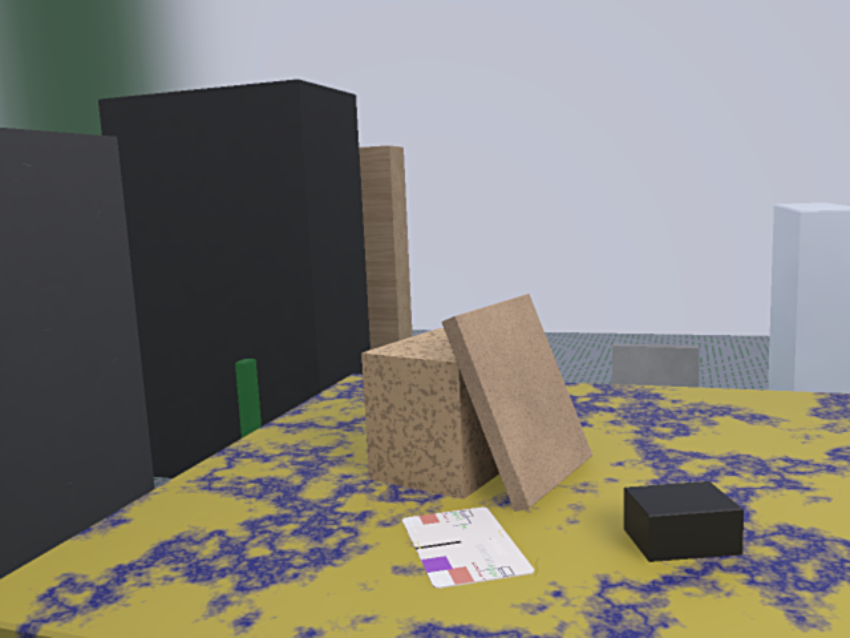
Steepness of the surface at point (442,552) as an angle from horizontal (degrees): 0 degrees
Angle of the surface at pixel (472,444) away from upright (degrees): 0 degrees
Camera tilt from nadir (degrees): 81 degrees
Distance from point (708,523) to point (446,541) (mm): 141 mm
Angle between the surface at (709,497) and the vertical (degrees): 90 degrees
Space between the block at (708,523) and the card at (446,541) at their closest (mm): 61 mm
